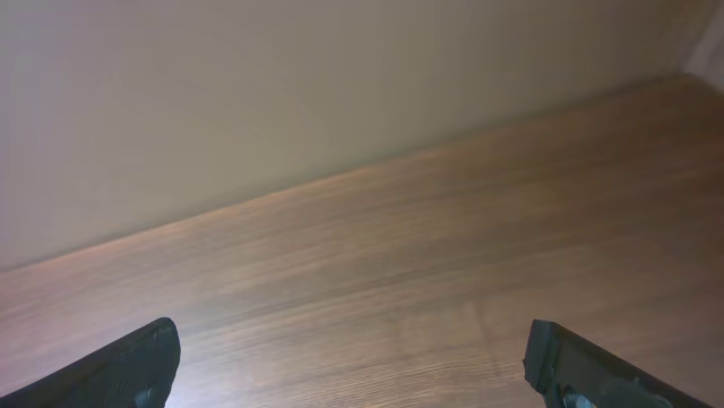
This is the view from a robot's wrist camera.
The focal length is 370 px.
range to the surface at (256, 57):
49.4 centimeters
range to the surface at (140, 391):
8.0 centimeters
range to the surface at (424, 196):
58.3 centimeters
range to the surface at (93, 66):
46.5 centimeters
